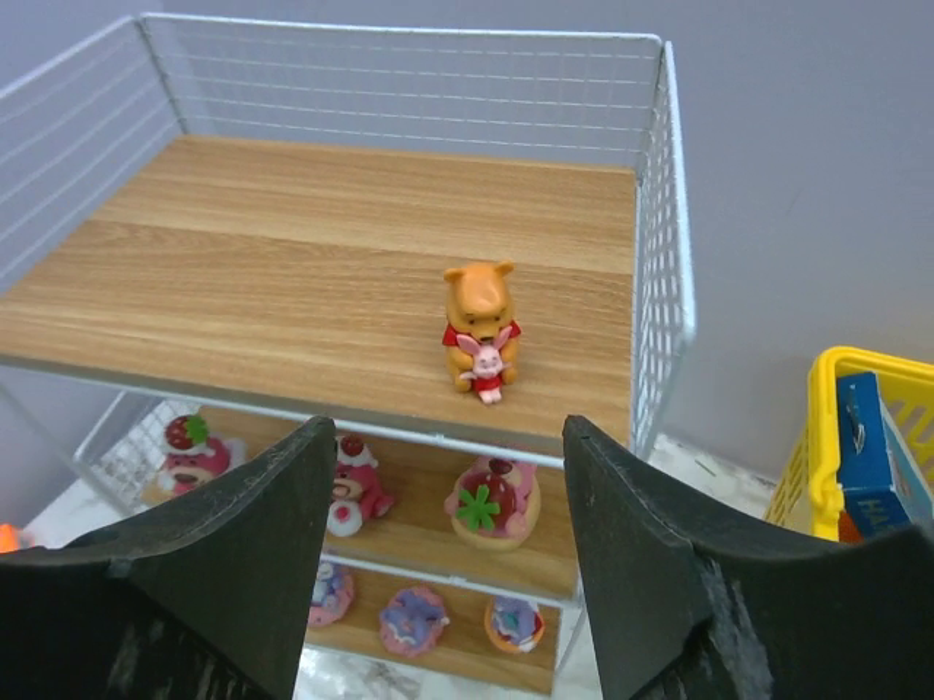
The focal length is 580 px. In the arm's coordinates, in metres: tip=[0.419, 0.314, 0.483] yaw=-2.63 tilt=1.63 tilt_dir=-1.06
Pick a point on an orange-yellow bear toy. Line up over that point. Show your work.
Orange-yellow bear toy: pixel (482, 309)
Where the gripper would land: (456, 520)
Gap right in the picture ≈ 0.010 m
Gap up in the picture ≈ 0.055 m
Picture right, in the arm's axes = (cos(yaw), sin(yaw)) = (cos(-2.63), sin(-2.63)) = (-0.872, -0.490)
Picture up, in the arm's axes = (-sin(yaw), cos(yaw)) = (0.490, -0.872)
Move = gap right × picture right + gap up × picture up = 0.010 × (-0.872, -0.490) + 0.055 × (0.490, -0.872) = (0.018, -0.053) m
New position = tip + move = (0.419, 0.314) + (0.018, -0.053) = (0.437, 0.261) m
Distance to move = √(0.018² + (-0.053)²) = 0.056 m
Lined up already (within 0.02 m)? 0.056 ≥ 0.02, so no
